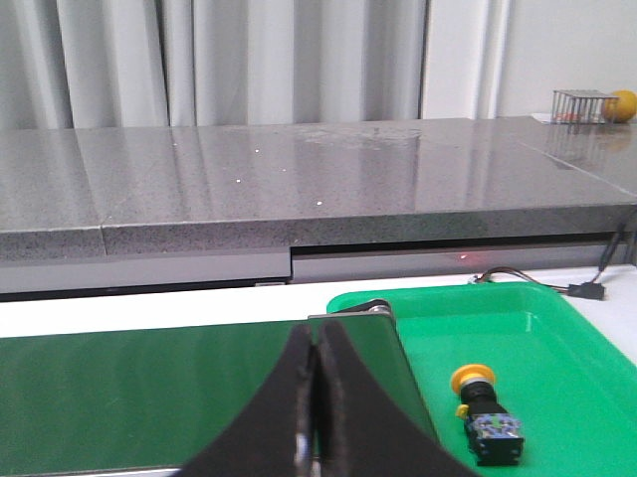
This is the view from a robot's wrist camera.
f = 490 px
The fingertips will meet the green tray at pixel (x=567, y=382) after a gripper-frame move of 227 millimeters right, 223 millimeters down and 280 millimeters forward.
